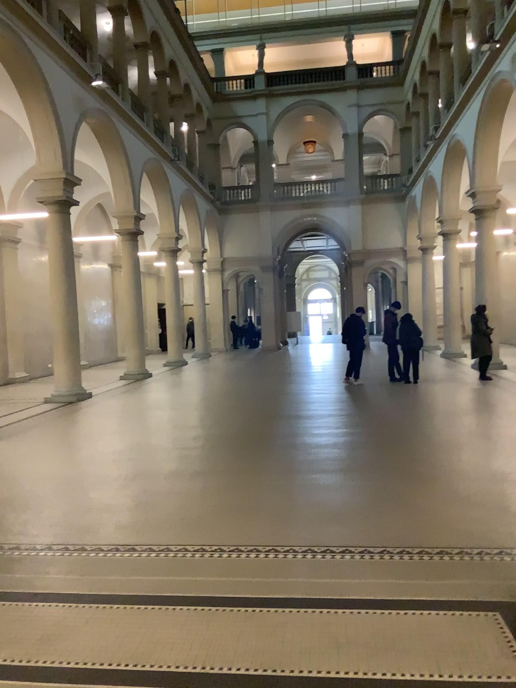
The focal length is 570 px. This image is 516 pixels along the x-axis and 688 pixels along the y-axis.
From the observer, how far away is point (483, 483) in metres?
4.76

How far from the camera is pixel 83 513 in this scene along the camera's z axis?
4512mm

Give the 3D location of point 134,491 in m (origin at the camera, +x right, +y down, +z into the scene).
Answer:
(-1.07, 1.35, 4.96)

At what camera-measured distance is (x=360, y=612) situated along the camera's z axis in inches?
118

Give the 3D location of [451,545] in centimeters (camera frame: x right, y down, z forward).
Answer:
(127, 137, 372)

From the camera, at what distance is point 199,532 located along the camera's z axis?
13.6ft

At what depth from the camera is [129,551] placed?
3.87m

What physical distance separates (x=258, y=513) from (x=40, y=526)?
1.65m

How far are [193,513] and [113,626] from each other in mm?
1579

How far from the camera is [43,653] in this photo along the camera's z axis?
107 inches

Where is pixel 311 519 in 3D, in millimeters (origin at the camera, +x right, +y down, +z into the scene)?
(417, 1384, 4328)

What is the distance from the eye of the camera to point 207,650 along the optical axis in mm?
2680

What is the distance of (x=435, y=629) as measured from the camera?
2.81 metres

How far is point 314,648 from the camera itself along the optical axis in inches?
105
